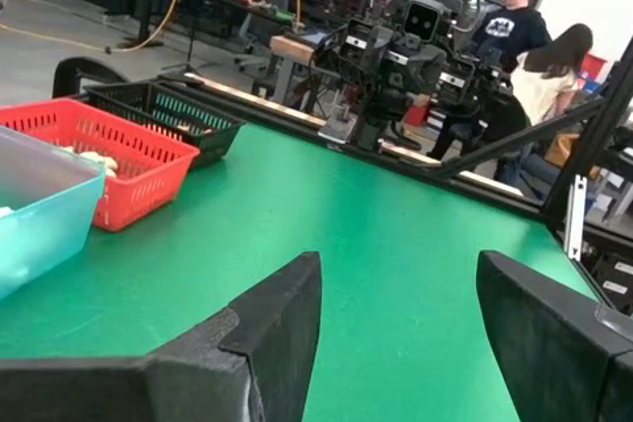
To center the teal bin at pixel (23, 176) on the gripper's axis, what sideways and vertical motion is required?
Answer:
27.1 centimetres left and 4.0 centimetres down.
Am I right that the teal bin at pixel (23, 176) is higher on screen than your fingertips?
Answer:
Yes.
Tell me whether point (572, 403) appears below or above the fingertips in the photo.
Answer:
Below.
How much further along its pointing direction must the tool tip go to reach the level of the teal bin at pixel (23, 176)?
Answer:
About 21.5 centimetres.
